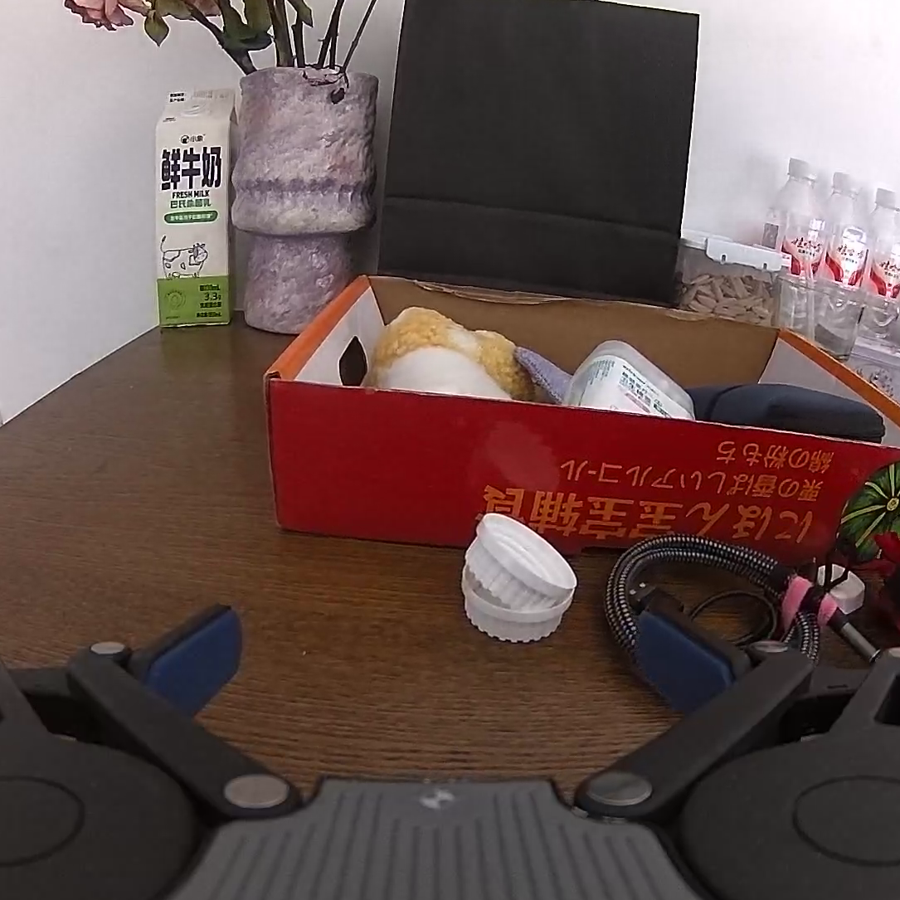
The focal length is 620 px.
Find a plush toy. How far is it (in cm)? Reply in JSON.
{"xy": [424, 352], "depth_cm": 31.6}
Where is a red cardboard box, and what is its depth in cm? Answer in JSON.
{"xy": [363, 461], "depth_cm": 24.4}
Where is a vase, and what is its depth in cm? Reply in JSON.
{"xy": [304, 173], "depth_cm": 46.5}
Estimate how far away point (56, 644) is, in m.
0.187
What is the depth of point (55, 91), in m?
0.536
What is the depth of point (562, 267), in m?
0.501
